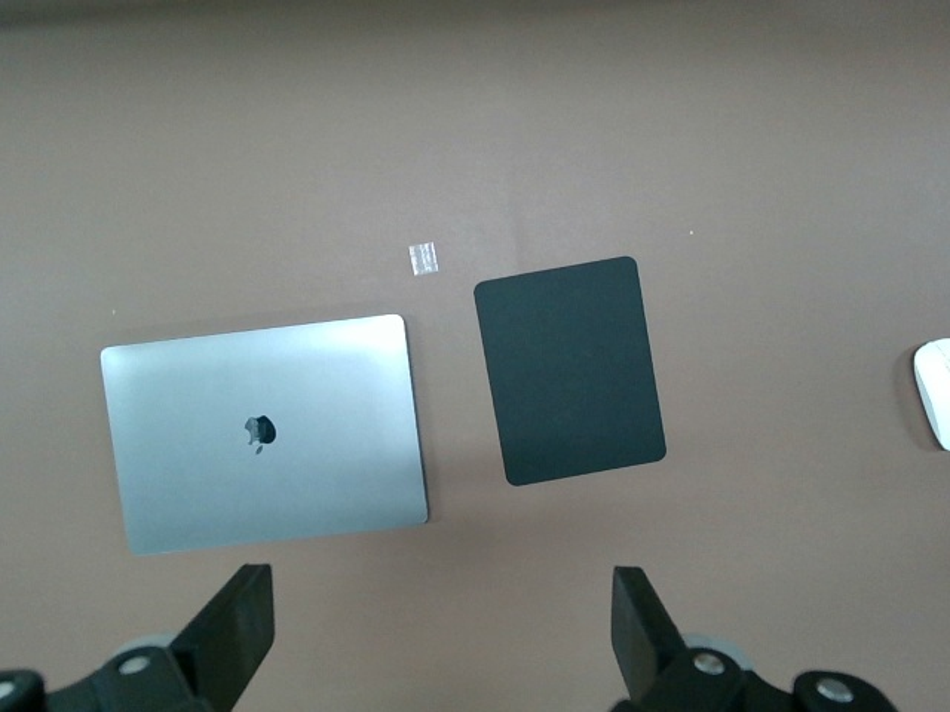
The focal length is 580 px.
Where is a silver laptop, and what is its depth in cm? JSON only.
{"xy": [269, 433], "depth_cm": 57.0}
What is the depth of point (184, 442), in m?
0.570
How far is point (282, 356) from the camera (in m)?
0.566
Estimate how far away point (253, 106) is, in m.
0.563
